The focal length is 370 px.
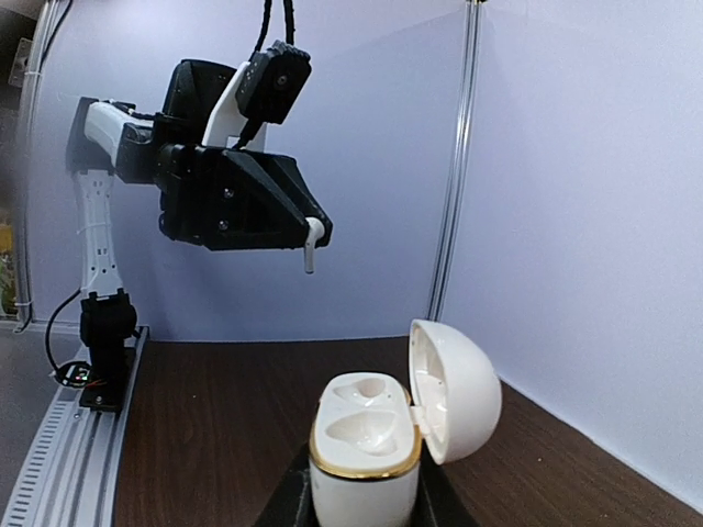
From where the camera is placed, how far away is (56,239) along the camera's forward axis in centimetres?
59.1

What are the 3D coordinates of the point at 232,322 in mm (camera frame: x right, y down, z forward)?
(-279, 137, 799)

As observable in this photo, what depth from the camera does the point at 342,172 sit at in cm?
82.1

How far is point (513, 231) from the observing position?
769 mm

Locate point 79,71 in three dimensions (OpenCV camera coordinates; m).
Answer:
(-0.555, -0.379, 0.536)

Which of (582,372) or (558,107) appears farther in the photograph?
(558,107)

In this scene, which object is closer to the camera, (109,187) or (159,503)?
(159,503)

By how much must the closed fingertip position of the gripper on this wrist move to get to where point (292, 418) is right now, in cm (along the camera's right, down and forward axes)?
(-9.8, 18.4, 43.2)

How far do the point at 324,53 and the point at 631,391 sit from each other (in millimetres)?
897

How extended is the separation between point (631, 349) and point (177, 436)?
709 millimetres

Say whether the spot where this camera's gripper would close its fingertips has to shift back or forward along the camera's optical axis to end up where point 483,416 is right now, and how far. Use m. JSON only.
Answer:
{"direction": "back", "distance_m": 0.017}

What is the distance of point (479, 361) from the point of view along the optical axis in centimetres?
8.2

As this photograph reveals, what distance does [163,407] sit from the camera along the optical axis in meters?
0.477

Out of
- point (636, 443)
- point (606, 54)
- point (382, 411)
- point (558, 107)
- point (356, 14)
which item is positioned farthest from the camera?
point (356, 14)

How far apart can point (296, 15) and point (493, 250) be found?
0.695m

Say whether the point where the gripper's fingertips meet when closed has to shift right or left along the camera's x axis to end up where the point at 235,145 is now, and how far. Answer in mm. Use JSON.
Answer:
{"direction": "left", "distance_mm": 90}

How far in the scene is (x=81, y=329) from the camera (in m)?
0.454

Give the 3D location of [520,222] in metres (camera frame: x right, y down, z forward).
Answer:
(0.354, -0.084, 0.753)

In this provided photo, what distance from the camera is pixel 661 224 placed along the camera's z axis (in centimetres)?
45.8

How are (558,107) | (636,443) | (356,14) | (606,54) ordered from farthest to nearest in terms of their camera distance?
(356,14) > (558,107) > (606,54) > (636,443)

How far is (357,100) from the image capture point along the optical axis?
0.793 metres

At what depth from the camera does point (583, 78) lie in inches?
22.79

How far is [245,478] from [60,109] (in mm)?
744

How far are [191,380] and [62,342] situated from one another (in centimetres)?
30.4

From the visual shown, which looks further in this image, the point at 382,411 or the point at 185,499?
the point at 185,499

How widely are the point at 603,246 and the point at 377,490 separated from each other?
0.666 meters

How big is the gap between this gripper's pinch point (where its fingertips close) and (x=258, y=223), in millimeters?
180
